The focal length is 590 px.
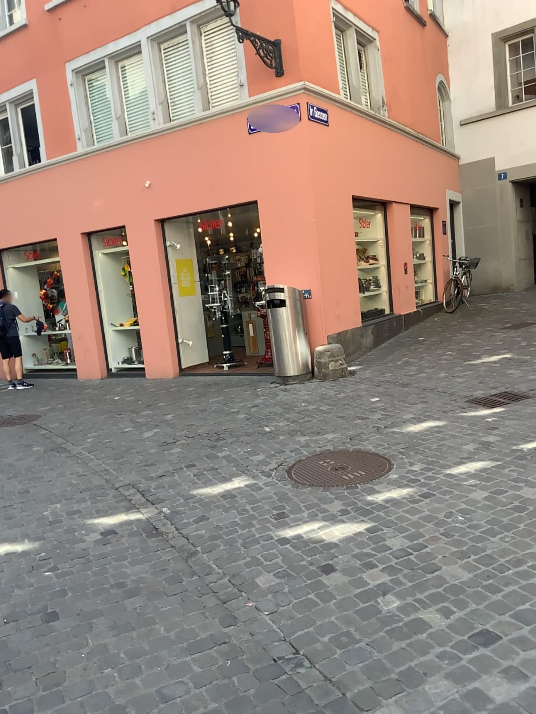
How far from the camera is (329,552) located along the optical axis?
2.98 meters

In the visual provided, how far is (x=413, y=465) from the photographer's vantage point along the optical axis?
403 cm

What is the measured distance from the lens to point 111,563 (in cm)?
312

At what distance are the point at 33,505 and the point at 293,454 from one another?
6.36 ft

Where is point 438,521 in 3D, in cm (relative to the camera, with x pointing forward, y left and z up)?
(312, -89, -88)

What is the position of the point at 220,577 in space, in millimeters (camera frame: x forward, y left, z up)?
(2861, 233, -1071)

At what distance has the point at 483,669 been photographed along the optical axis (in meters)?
2.00

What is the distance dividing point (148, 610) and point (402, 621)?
3.58 ft

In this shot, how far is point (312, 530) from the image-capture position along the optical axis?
328cm

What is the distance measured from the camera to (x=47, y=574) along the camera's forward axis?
3049 millimetres

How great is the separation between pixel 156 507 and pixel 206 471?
0.71 meters

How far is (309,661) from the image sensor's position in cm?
216

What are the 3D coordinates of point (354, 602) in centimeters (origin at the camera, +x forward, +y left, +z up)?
(250, -36, -104)

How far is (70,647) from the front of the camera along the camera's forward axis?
2.38 m

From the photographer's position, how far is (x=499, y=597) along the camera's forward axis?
93.3 inches

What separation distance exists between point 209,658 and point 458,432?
293cm
